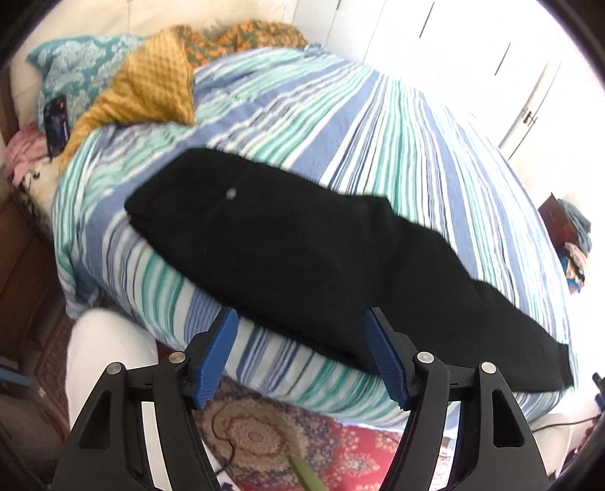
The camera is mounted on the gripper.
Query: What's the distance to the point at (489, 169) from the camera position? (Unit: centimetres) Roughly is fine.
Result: 68 cm
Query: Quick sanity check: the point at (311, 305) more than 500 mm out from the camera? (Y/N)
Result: N
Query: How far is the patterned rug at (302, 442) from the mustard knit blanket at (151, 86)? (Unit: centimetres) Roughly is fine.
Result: 96 cm
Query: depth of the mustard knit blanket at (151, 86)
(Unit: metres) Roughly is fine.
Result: 0.32 m
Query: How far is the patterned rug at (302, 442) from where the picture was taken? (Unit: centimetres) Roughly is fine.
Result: 50 cm
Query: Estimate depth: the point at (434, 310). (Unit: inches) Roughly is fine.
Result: 10 in
